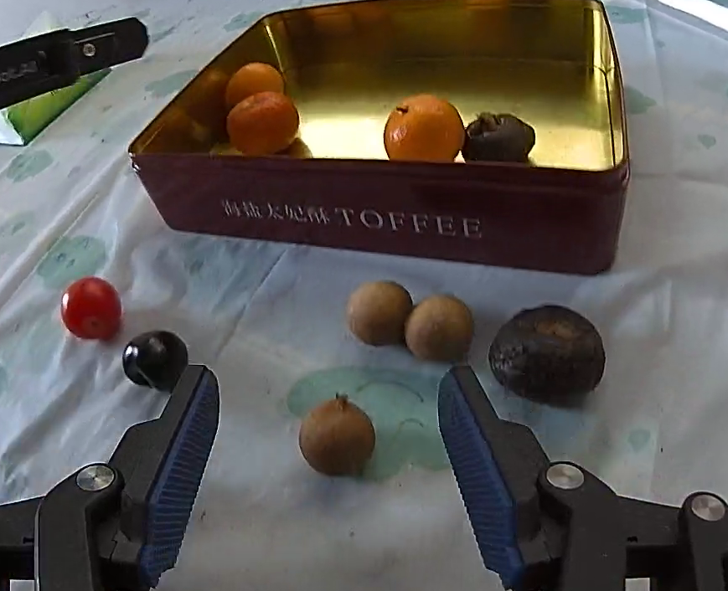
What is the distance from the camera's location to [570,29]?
0.270 metres

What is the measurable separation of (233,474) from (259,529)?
24 mm

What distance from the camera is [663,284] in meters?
0.180

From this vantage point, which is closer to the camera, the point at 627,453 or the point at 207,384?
the point at 207,384

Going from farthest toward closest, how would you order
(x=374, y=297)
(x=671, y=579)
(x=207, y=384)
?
(x=374, y=297)
(x=207, y=384)
(x=671, y=579)

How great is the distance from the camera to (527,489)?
78 millimetres

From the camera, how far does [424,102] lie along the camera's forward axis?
23.1cm

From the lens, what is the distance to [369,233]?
8.53 inches

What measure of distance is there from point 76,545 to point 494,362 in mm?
130

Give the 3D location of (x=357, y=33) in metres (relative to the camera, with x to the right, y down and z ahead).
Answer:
(-0.003, -0.181, 0.325)

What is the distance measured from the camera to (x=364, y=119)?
11.72 inches

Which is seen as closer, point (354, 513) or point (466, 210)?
point (354, 513)

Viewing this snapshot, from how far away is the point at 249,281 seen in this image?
23.0 cm

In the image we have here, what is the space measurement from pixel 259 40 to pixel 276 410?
0.869 ft

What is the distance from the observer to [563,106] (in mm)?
267

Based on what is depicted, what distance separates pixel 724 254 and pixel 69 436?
293mm

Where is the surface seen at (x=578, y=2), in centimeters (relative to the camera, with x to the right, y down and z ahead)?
(13.2, -17.0, 25.3)

